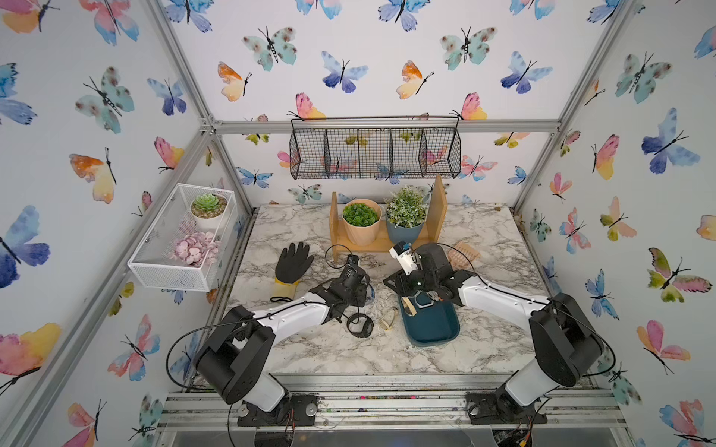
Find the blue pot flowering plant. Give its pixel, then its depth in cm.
(406, 209), 90.2 cm
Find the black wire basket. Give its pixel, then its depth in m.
(432, 148), 0.996 m
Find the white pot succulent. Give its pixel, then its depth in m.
(207, 211), 0.728 m
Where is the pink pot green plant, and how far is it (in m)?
(361, 218), 0.930 m
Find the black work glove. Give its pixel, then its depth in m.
(292, 260), 1.036 m
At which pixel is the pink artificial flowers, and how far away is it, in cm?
(198, 248), 63.9 cm
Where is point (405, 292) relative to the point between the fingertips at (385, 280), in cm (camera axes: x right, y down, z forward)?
4.7, 1.9, -9.9
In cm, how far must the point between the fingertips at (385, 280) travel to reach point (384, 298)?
12.8
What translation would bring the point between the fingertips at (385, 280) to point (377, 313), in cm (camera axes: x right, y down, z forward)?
-2.4, 11.8, 6.2
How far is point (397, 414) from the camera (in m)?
0.75
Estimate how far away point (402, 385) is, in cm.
81.7
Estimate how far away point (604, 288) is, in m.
0.80
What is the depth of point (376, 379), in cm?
82.2
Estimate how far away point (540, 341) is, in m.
0.47
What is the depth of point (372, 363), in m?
0.83
